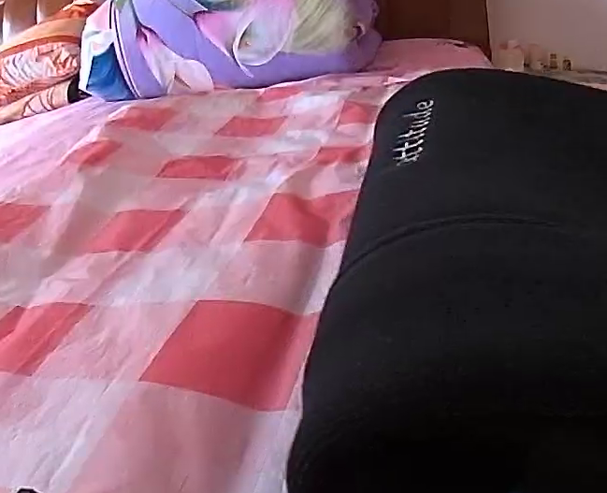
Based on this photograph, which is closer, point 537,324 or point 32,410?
point 537,324

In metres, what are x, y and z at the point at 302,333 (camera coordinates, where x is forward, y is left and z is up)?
(0.221, 0.000, -0.033)

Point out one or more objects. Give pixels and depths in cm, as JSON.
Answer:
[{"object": "bed", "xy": [113, 323], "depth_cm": 24.3}, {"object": "floral purple pillow", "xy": [235, 5], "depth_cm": 115.5}]

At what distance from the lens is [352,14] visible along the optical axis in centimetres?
114.0

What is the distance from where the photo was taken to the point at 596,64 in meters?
1.615

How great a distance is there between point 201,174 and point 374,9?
111.4 centimetres

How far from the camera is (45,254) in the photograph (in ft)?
1.050

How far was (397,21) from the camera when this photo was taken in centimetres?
157.8

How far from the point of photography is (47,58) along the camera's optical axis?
1381 millimetres

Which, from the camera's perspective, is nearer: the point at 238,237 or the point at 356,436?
the point at 356,436

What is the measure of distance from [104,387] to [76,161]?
0.301 metres

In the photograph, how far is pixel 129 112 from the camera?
21.96 inches

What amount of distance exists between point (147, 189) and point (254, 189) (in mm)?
86

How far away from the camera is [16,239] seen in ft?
1.126

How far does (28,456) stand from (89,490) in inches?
1.30

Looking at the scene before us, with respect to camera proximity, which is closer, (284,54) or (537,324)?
(537,324)

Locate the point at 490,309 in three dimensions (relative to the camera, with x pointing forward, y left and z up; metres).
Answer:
(0.092, -0.031, -0.010)

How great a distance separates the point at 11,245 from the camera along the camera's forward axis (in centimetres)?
33.5
